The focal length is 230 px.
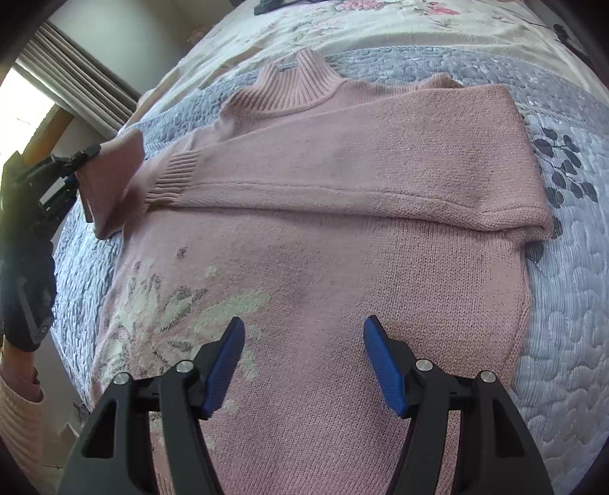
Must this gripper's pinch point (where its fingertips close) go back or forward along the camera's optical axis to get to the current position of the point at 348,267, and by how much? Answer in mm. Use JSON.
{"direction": "forward", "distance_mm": 22}

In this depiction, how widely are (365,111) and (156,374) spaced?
33.0cm

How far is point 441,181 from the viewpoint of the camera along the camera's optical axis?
0.457 ft

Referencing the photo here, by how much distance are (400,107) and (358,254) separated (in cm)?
14.6

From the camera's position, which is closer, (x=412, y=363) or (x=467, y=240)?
(x=412, y=363)

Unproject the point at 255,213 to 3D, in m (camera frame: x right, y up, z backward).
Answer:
(-0.044, 0.041, -0.202)

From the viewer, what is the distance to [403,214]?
144mm

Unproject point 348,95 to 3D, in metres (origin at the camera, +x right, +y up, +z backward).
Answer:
(0.049, 0.185, -0.214)

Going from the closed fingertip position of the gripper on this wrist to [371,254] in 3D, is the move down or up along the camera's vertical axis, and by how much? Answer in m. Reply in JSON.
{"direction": "up", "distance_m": 0.039}

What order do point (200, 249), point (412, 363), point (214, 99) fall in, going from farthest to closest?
1. point (214, 99)
2. point (200, 249)
3. point (412, 363)

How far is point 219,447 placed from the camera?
12.8 centimetres

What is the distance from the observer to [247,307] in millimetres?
168

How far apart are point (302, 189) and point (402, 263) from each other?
10.2cm

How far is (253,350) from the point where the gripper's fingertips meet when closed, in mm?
52

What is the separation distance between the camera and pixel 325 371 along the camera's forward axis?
129mm

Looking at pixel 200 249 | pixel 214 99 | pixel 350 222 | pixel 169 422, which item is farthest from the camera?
pixel 214 99

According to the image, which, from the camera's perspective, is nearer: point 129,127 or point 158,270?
point 158,270

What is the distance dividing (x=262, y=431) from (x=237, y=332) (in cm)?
8.3

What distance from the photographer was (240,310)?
169 mm

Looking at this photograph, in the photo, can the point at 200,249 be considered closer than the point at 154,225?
Yes

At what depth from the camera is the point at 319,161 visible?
7.67 inches

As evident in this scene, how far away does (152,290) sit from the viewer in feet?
0.697

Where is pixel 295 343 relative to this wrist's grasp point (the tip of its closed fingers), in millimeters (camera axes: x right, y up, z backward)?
(-7, -18, -15)

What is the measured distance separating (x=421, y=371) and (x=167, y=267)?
24.4 centimetres

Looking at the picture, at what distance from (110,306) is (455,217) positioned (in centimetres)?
38.8

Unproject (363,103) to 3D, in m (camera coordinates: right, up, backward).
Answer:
(0.060, 0.158, -0.194)

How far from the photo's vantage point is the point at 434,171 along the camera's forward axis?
14.4 centimetres
